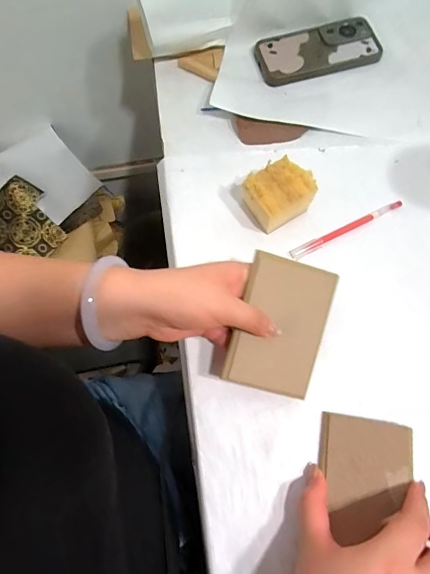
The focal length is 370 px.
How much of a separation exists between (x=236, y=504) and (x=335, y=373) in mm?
155

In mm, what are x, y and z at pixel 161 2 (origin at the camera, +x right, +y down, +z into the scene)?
(-70, -376, 483)

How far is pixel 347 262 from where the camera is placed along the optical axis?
0.408m

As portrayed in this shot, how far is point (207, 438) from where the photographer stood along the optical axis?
0.353m

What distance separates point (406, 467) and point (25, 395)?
0.318 m

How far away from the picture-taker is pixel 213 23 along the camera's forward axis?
48.6 cm

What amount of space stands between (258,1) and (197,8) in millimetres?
91

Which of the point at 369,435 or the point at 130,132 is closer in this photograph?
the point at 369,435

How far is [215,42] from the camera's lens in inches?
19.96

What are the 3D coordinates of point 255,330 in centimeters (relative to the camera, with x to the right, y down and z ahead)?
(3.6, 3.8, 32.4)

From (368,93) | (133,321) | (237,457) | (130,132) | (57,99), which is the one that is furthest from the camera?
(130,132)

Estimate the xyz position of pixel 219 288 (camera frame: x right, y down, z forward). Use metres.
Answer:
(0.004, 0.001, 0.310)

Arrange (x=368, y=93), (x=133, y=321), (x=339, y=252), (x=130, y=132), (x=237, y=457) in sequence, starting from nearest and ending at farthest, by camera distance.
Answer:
1. (x=133, y=321)
2. (x=237, y=457)
3. (x=339, y=252)
4. (x=368, y=93)
5. (x=130, y=132)

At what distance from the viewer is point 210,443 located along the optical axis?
352mm

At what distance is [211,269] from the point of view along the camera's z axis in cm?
32.0

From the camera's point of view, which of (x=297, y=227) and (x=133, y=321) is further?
(x=297, y=227)

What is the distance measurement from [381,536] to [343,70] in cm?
53.0

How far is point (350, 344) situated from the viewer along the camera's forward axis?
379mm

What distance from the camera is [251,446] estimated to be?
34.8cm

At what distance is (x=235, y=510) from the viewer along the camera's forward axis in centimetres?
33.1

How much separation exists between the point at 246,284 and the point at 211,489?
0.629 feet

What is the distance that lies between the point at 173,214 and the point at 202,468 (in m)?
0.274

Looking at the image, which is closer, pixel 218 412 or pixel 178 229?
pixel 218 412
